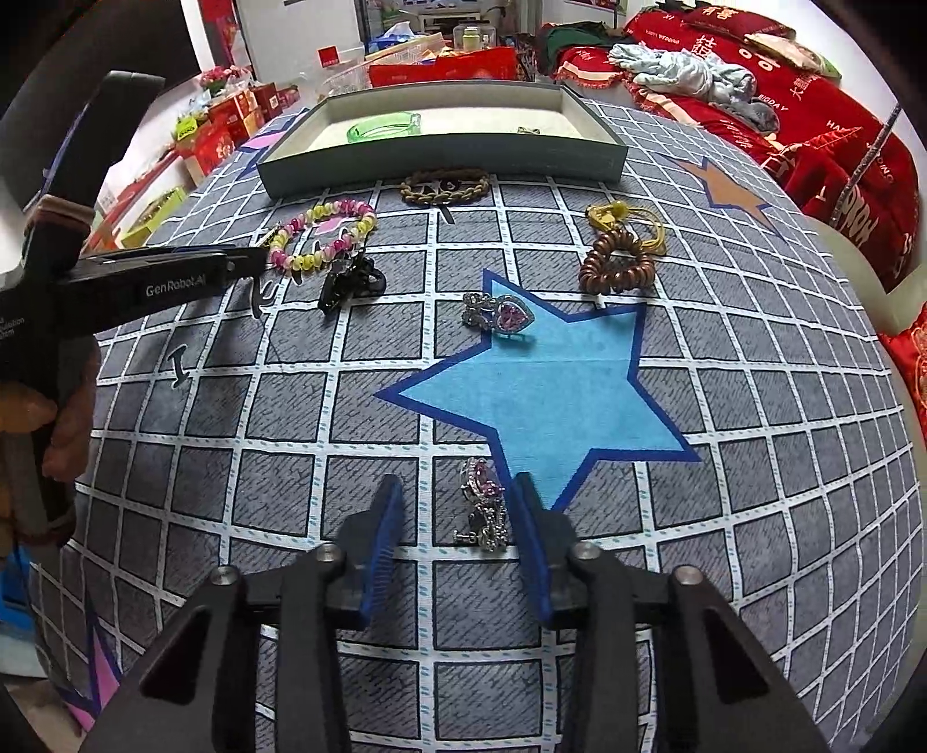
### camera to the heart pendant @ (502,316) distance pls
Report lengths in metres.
~0.155 m

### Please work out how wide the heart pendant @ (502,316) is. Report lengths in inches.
~0.7 in

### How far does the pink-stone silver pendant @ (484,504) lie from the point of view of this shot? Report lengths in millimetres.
~117 mm

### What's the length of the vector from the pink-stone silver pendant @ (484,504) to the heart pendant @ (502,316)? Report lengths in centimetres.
~8.2 cm

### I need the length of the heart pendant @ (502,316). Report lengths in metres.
~0.033 m

